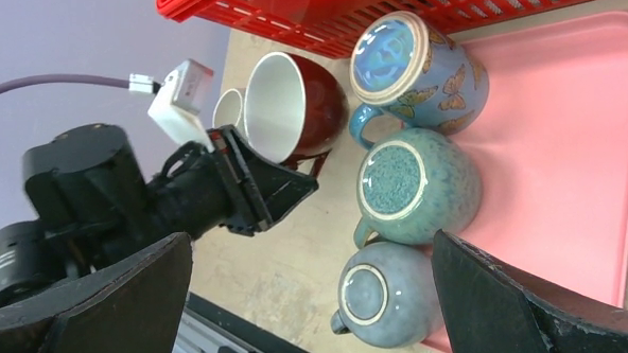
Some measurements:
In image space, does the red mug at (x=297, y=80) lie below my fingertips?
No.
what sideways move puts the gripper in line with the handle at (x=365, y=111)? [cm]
Right by 5 centimeters.
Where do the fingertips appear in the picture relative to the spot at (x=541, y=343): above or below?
Above.
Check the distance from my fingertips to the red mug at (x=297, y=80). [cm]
30 centimeters.
